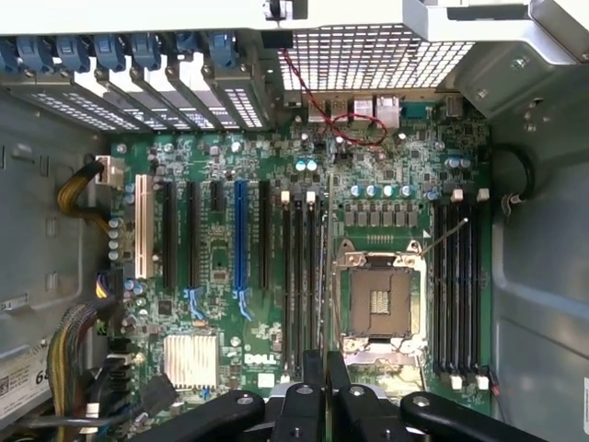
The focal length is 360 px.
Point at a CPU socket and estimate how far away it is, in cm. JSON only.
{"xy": [380, 298], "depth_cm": 30.1}
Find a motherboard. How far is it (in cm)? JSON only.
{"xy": [221, 249], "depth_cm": 31.1}
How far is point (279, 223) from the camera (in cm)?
30.7
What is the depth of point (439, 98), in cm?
28.1
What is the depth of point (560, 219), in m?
0.215
